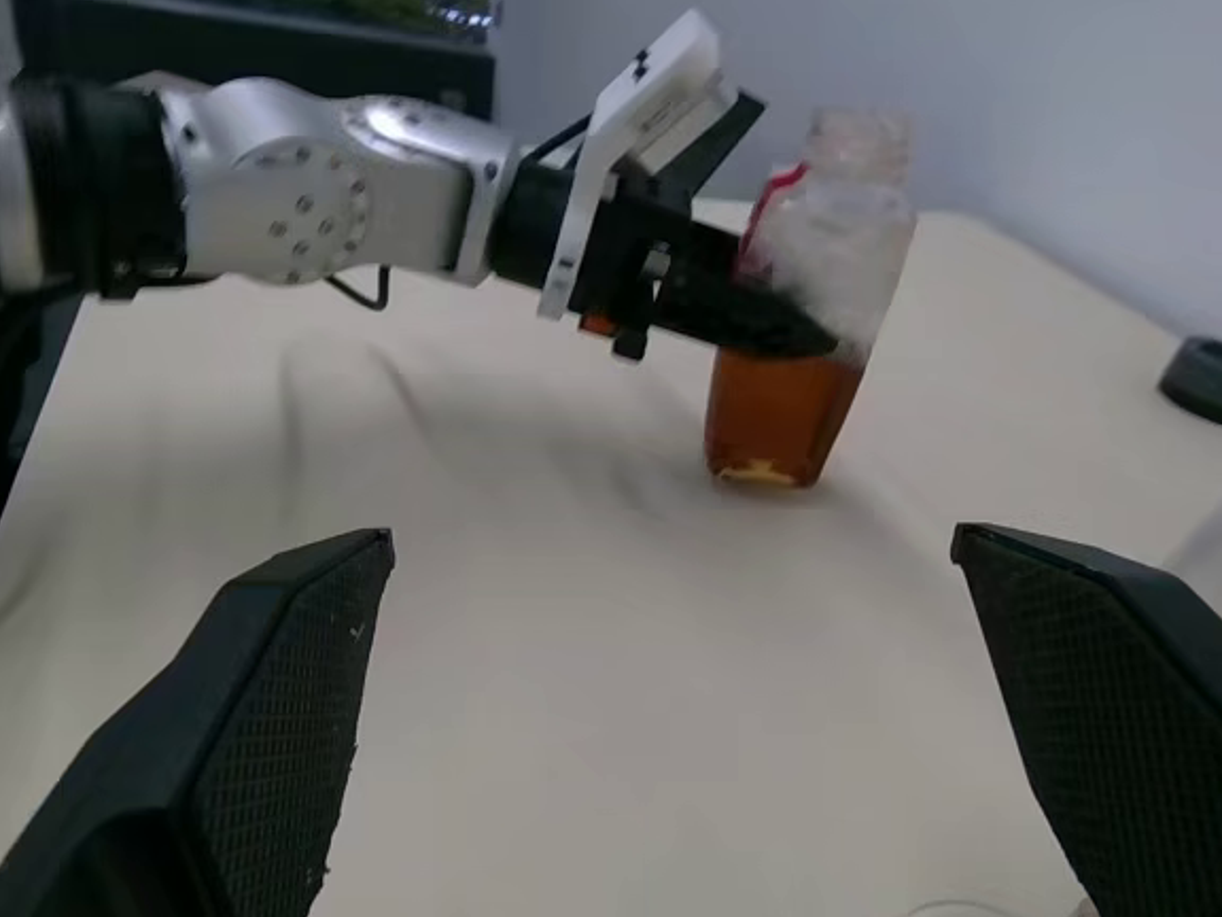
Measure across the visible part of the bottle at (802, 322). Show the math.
True size ≈ 16.4 cm
Endpoints: (753, 483), (867, 113)
Apparent size = sqrt((867 - 753)^2 + (483 - 113)^2) = 387 px
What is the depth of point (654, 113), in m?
0.296
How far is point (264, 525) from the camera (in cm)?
32.5
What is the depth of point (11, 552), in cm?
29.2
